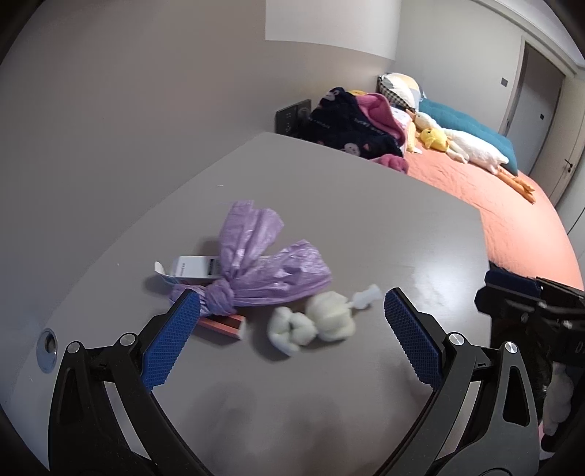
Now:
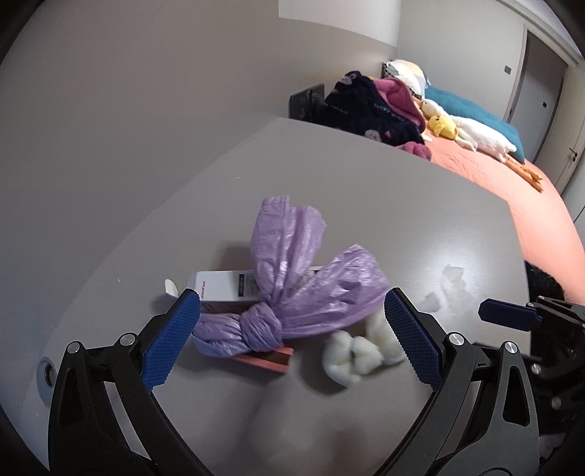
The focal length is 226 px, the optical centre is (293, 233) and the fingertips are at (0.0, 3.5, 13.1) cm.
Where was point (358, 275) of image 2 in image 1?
[300, 262]
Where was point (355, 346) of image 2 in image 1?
[293, 319]
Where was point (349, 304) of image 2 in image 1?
[290, 284]
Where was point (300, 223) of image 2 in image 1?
[259, 221]
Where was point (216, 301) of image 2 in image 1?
[191, 277]
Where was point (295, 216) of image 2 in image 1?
[257, 216]
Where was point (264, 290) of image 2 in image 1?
[224, 268]
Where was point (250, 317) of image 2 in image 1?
[212, 287]
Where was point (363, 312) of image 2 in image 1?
[303, 293]
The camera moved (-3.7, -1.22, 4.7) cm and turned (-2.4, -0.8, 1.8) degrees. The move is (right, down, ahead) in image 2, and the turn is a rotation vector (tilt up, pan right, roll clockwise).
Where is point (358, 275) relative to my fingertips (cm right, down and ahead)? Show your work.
In image 1: (300, 262)
Lens distortion: small
With the camera's turn undone = (300, 262) rotated by (2.4, 0.8, -1.8) degrees = (304, 252)
Disparity in x = 304 - 358 = -54 px
Pixels from centre = 304 - 293 = 11 px
Depth = (focal length * move right - pixels from centre * move ahead) / disparity = (226 * (-3.7) - 11 * 4.7) / (-54) = (-836.2 - 51.7) / (-54) = -887.9 / (-54) = 16.4 cm
Right of the camera ≈ 5.0 cm
Down from the camera ≈ 3.2 cm
Offset = (right, down, depth) - fingertips = (5.0, 3.2, 16.4) - (0.0, 3.5, 13.1) = (5.0, -0.3, 3.3) cm
Between the fingers? no
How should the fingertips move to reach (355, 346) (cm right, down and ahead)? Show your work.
In image 1: (293, 319)
Lens distortion: too large to triangulate
Depth ≈ 13.4 cm
Right of the camera ≈ 4.2 cm
Down from the camera ≈ 7.6 cm
Offset = (right, down, depth) - fingertips = (4.2, 7.6, 13.4) - (0.0, 3.5, 13.1) = (4.2, 4.1, 0.3) cm
Between the fingers? no
